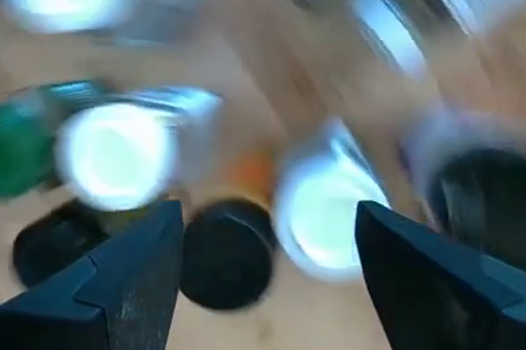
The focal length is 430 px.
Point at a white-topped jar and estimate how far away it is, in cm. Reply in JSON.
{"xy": [324, 212], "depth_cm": 16.6}
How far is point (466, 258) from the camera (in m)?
0.072
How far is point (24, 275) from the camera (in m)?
0.202
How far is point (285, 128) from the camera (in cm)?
27.2
